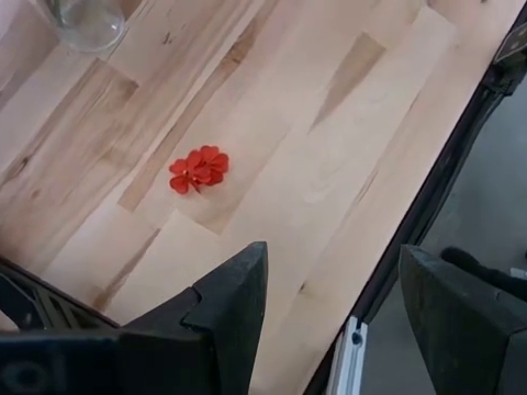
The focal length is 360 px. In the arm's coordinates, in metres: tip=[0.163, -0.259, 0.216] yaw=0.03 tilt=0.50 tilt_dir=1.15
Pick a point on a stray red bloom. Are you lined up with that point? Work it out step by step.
Stray red bloom: pixel (198, 170)
Going straight down, the gripper lands at: (261, 244)
Offset right in the image ≈ -0.057 m
Offset up in the image ≈ 0.065 m
Image right, in the arm's axes = (cos(yaw), sin(yaw)) = (cos(0.03), sin(0.03)) = (1.000, 0.030)
Image up, in the arm's axes = (-sin(yaw), cos(yaw)) = (-0.030, 1.000)
Move = offset right × image right + offset up × image up = -0.057 × (1.000, 0.030) + 0.065 × (-0.030, 1.000) = (-0.059, 0.063) m
Target = tip + move = (0.163, -0.259) + (-0.059, 0.063) = (0.104, -0.196) m
Distance to move = √((-0.059)² + 0.063²) = 0.086 m
Lined up (within 0.02 m)? 0.086 ≥ 0.02, so no
